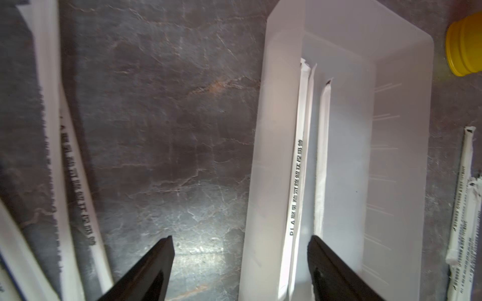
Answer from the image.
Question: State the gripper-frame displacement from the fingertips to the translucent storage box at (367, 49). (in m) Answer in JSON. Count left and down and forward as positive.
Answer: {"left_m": -0.154, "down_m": -0.097, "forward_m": 0.169}

